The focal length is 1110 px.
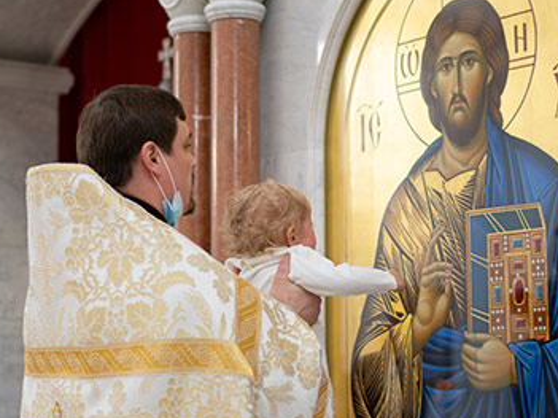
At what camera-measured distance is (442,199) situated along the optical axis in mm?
3787

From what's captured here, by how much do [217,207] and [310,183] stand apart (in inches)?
16.3

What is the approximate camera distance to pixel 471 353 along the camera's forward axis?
144 inches

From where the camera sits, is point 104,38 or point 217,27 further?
point 104,38

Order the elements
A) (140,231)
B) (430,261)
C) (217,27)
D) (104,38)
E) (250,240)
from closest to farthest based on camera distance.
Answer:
(140,231) → (250,240) → (430,261) → (217,27) → (104,38)

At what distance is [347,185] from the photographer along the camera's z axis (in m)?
4.19

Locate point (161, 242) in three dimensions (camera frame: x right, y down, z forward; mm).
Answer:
(-202, 57, 1912)

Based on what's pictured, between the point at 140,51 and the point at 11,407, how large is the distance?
8.06 feet

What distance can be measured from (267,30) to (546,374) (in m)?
1.90

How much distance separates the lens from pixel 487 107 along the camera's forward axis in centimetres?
369

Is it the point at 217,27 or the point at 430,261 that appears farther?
the point at 217,27

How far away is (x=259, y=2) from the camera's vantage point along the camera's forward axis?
456 cm

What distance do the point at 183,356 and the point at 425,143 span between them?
218cm

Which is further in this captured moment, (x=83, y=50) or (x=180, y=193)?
(x=83, y=50)

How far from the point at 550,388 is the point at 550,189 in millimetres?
613

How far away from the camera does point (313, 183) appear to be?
4.28 m

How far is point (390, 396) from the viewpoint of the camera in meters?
3.95

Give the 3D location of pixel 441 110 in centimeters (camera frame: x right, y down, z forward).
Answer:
(55, -34, 383)

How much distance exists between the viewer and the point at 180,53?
4.80 metres

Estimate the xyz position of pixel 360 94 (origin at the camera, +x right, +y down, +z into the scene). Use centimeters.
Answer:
(30, -43, 419)

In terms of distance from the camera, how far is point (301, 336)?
1.97 metres

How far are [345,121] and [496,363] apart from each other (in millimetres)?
1152

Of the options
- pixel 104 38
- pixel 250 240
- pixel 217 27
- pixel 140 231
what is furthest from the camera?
pixel 104 38
